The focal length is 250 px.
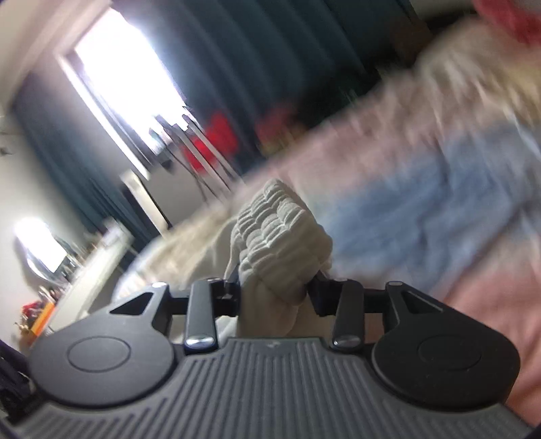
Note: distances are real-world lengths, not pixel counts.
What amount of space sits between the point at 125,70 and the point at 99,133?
0.55 metres

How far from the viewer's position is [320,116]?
3.655 ft

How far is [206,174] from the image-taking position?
1.28 m

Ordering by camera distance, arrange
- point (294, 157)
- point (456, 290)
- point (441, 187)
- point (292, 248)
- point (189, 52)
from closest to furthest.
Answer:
point (292, 248) < point (456, 290) < point (441, 187) < point (294, 157) < point (189, 52)

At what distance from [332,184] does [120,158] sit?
1891mm

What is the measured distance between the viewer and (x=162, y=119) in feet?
3.37

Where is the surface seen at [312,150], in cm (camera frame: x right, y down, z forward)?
(8.1, -13.1, 51.9)

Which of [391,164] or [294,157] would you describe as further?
[294,157]

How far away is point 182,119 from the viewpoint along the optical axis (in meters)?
1.12

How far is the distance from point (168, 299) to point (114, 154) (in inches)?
82.45

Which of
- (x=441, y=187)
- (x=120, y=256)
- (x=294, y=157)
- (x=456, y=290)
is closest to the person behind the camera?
(x=456, y=290)

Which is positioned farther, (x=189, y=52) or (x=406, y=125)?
(x=189, y=52)

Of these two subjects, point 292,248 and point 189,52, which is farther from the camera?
point 189,52

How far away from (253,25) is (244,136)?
734 millimetres

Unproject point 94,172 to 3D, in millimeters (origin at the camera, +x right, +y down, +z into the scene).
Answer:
(-1445, -320, 1626)

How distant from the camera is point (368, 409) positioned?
0.04 meters

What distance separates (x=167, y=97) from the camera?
157.2cm

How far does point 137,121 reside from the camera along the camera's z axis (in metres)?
1.65

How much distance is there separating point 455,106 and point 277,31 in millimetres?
1299

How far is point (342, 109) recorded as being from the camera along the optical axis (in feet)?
3.40

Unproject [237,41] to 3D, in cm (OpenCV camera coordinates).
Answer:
(-22.7, -103.7, 126.6)

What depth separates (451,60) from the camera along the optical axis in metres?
0.41

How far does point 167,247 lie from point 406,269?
1.891 ft
